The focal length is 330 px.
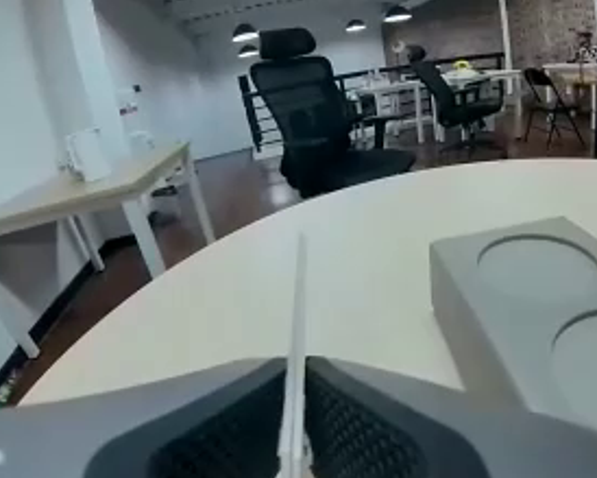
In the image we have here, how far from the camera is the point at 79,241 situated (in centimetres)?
215.4

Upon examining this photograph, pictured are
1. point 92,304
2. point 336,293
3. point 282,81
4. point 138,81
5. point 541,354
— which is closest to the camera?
point 541,354

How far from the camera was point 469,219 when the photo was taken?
406mm

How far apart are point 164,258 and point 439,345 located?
91.04 inches

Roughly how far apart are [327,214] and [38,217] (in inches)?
47.64

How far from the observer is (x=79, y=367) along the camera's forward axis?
289 mm

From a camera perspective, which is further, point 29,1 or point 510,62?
point 510,62

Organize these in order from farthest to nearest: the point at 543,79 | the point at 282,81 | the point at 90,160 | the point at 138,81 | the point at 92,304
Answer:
the point at 138,81, the point at 543,79, the point at 92,304, the point at 282,81, the point at 90,160

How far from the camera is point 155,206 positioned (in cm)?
335.5

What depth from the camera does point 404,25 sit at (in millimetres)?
5385

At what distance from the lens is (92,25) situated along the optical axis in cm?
213.8

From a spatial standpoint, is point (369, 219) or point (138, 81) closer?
point (369, 219)

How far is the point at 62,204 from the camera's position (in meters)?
1.077

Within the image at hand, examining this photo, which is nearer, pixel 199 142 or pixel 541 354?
pixel 541 354

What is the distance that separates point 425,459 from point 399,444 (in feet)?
0.034

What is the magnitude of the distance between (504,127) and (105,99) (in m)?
4.366

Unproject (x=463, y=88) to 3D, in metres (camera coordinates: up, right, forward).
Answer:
(1.472, 1.653, 2.877)

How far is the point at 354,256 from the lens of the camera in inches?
15.34

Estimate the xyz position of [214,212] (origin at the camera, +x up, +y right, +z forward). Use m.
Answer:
(0.234, -0.775, 2.984)

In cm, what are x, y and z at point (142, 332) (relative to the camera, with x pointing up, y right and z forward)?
(-10.2, -16.4, 32.9)

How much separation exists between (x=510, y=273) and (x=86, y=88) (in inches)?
107.03

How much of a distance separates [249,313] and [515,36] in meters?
6.002

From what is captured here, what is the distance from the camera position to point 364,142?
152.98 inches
